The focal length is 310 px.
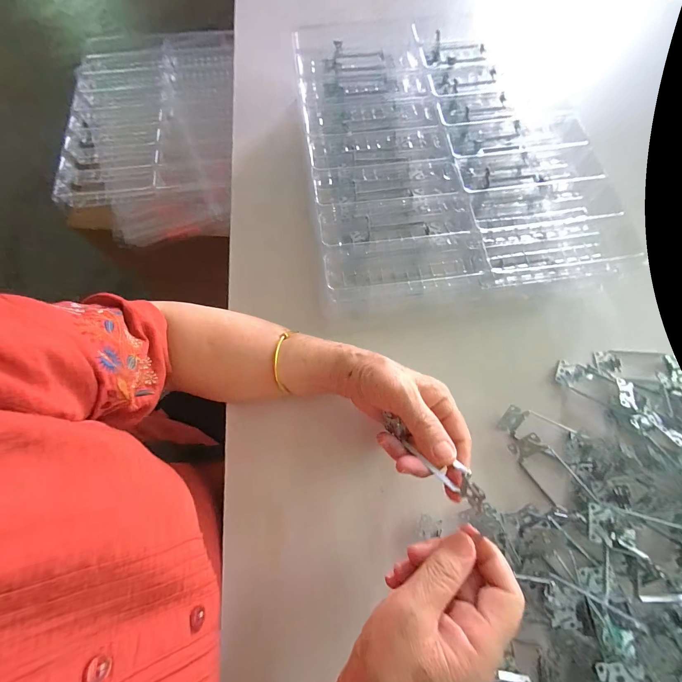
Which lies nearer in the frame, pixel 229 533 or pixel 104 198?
pixel 229 533

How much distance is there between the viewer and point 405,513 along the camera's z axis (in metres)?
0.324

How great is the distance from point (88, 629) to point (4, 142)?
2.112m

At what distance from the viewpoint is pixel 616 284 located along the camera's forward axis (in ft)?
1.231

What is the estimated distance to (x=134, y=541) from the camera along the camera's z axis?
19.7cm

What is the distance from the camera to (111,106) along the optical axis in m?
0.631

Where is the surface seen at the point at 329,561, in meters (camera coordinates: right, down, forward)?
(-0.011, 0.222, 0.317)

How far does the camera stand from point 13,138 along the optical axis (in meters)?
1.412

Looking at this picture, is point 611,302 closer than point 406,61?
Yes

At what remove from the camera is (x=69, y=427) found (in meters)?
0.197

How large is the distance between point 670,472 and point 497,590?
260 millimetres

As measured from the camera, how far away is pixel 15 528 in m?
0.157

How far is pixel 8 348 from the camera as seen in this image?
0.627 feet

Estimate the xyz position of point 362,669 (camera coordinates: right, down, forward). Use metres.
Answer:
(0.014, 0.210, 0.201)

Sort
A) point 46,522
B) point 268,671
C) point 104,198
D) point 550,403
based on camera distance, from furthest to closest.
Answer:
point 104,198 > point 550,403 > point 268,671 > point 46,522

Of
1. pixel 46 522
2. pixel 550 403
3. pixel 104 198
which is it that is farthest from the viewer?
pixel 104 198

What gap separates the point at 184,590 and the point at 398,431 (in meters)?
0.201

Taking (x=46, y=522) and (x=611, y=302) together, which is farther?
(x=611, y=302)

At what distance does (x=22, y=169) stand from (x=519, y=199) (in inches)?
81.57

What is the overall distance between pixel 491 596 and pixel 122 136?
86.4 centimetres

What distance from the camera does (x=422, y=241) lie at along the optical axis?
1.173 feet

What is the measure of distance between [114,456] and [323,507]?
0.209m

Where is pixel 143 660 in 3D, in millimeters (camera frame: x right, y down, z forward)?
(-116, 187, 184)
